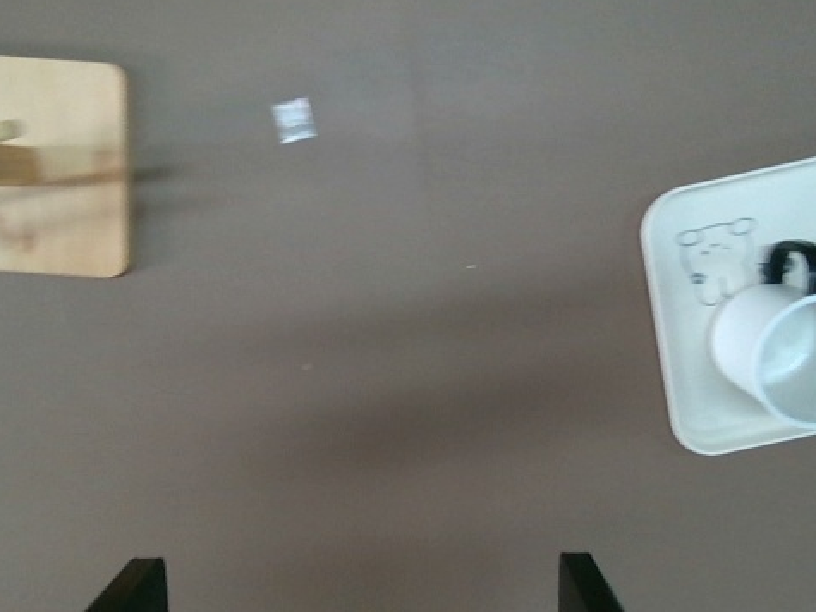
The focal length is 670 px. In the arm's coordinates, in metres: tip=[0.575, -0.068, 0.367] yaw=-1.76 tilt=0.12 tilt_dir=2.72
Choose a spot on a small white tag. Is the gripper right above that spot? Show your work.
Small white tag: at (294, 122)
Going straight down, the gripper lands at: (409, 300)
Offset right in the picture ~ -0.084 m
Offset up in the picture ~ 0.139 m
Picture right, in the arm's axes = (cos(yaw), sin(yaw)) = (cos(-1.76), sin(-1.76)) = (-0.188, -0.982)
Picture up, in the arm's axes = (-sin(yaw), cos(yaw)) = (0.982, -0.188)
Move = offset right * picture right + offset up * picture up = -0.084 * (-0.188, -0.982) + 0.139 * (0.982, -0.188) = (0.152, 0.056) m
Goal = tip + move = (0.575, -0.068) + (0.152, 0.056) = (0.727, -0.012) m
Length of the move = sqrt(0.152**2 + 0.056**2) = 0.162 m
Lined up (within 0.02 m)? 0.162 >= 0.02, so no
